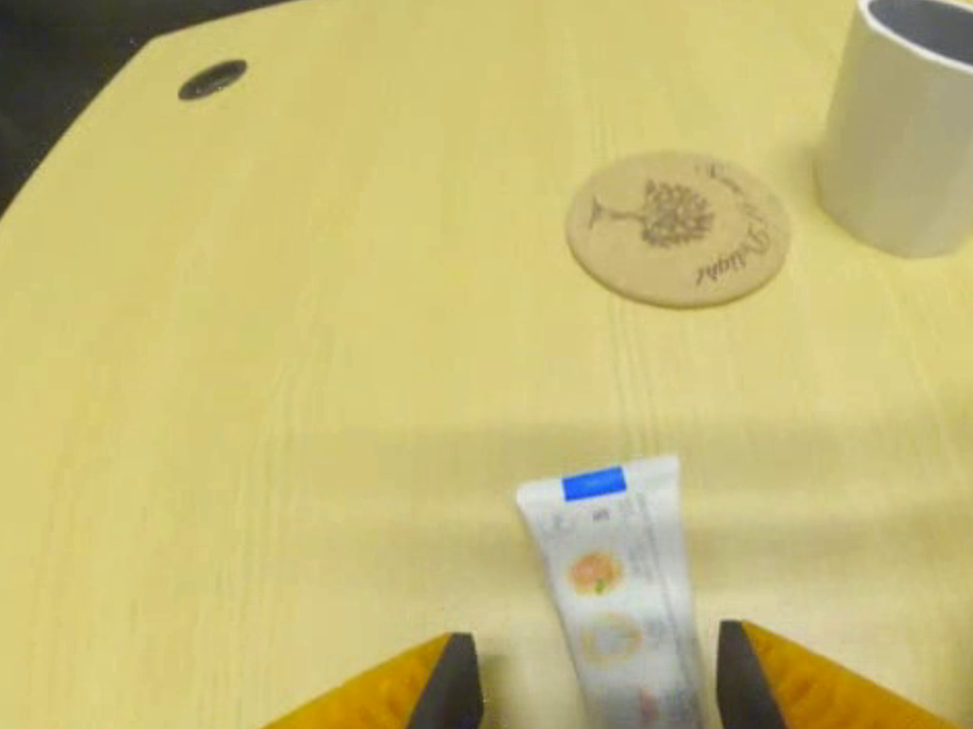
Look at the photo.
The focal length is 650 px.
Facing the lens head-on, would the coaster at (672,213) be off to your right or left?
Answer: Left.
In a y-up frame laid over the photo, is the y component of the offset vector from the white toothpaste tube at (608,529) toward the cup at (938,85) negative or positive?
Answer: Positive.
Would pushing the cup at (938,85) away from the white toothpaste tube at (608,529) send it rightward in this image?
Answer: Yes.
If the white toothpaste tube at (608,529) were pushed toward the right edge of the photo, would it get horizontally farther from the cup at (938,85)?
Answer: No.
